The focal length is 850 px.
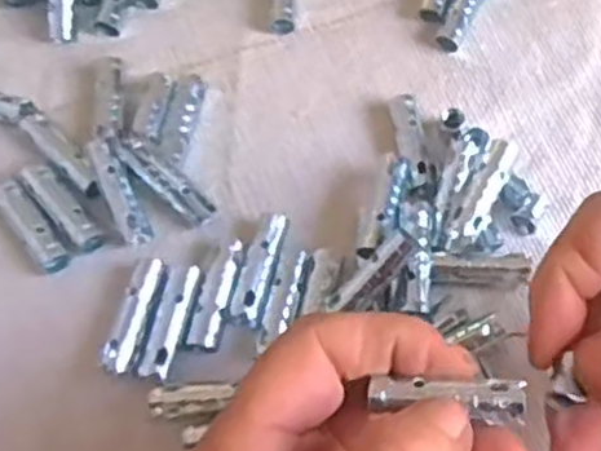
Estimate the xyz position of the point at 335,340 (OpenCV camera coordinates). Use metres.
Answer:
(0.010, 0.028, 0.209)

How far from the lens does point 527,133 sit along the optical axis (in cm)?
31.3

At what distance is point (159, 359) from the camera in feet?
0.95

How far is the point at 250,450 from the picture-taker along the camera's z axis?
0.20m

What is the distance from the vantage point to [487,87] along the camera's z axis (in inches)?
12.69

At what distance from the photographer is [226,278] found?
29.9cm

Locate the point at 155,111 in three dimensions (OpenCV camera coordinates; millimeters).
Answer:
(-50, -42, 328)

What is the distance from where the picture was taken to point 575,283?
0.21m

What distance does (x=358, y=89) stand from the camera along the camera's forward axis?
33.1 centimetres

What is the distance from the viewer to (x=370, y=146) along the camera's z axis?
31.9 cm

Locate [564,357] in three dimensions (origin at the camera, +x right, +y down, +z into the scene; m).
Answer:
(0.067, 0.033, 0.207)

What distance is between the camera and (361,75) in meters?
0.33
